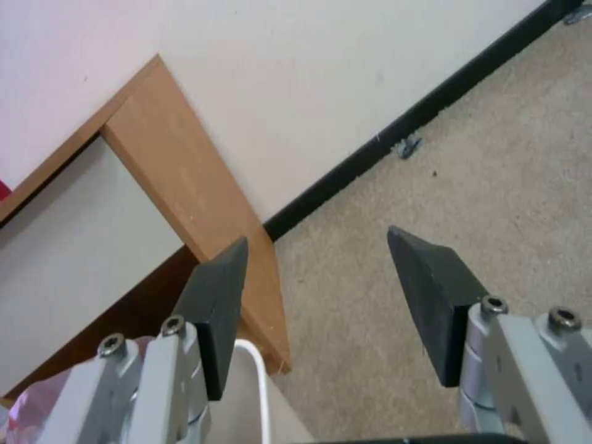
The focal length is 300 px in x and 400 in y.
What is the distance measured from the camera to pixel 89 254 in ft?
1.378

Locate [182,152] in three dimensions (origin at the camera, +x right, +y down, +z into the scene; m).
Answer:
(-0.201, -0.094, 0.526)

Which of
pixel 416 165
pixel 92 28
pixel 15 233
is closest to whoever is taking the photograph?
pixel 15 233

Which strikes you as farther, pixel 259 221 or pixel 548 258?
pixel 259 221

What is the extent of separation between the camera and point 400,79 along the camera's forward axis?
2.528 feet

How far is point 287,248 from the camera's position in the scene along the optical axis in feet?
2.652

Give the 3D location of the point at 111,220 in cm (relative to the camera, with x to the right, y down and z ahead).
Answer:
(-25.3, -0.3, 40.6)

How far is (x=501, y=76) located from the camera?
0.769m

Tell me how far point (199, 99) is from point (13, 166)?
1.369ft

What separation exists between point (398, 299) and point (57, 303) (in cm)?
55.7

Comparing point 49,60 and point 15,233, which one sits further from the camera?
point 49,60

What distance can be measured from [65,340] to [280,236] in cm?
50.7

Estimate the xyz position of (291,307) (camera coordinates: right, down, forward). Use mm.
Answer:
(-12, 142, 679)

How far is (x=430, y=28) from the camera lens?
73.0 centimetres

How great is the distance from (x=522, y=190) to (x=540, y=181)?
3.0 cm

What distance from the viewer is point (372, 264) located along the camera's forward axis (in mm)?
637

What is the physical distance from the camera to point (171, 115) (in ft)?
1.787

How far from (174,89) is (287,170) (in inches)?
12.32

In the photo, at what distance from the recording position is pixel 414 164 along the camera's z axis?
75.7 centimetres

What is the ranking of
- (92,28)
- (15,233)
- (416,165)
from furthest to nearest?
(416,165)
(92,28)
(15,233)

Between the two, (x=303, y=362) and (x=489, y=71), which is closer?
(x=303, y=362)

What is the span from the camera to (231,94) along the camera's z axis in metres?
0.689

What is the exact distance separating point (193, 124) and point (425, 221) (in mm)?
515
